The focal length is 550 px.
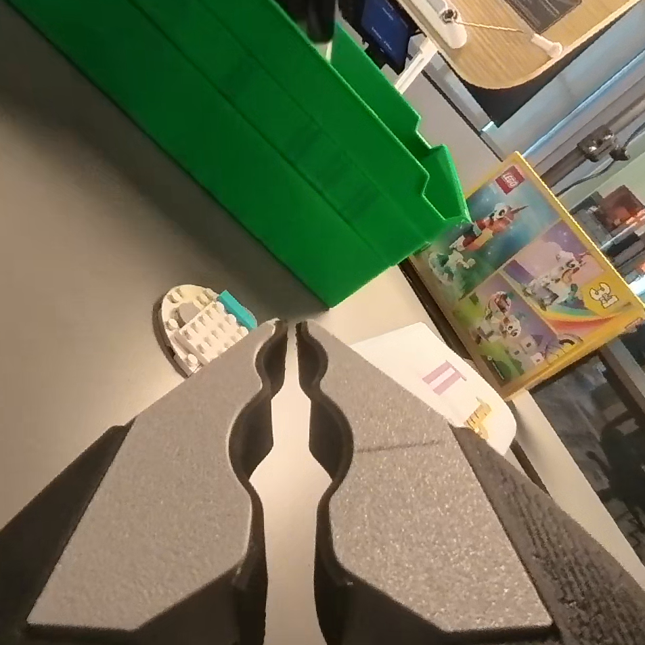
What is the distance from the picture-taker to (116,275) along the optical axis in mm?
227

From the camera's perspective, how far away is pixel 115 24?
0.299 meters

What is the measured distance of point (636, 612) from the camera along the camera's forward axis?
0.212 feet

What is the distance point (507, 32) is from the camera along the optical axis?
490 mm

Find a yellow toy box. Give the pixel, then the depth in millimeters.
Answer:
(537, 272), 518 millimeters

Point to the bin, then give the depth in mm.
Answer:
[206, 89], 307 mm

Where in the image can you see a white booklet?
(438,377)

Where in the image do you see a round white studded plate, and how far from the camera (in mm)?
(199, 329), 234 mm

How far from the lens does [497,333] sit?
53.0 centimetres

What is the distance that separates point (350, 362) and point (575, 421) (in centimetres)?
453.8

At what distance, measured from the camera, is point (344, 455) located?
0.301 feet

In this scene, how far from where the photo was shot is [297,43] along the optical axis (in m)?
0.286

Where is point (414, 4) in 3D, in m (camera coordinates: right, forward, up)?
(0.078, 0.514, 0.272)

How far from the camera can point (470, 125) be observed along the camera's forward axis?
4.440 m

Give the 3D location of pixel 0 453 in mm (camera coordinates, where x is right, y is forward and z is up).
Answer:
(-89, 142, -37)

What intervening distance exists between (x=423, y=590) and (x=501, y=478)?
0.084ft
